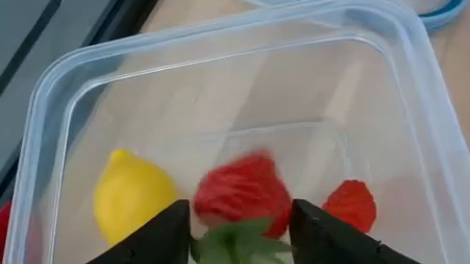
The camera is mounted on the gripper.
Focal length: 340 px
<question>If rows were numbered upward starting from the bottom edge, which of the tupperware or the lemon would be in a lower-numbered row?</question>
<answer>The lemon</answer>
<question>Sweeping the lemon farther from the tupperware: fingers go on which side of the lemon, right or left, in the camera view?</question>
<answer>Right</answer>
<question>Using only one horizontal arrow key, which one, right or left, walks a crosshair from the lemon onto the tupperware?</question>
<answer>Right</answer>
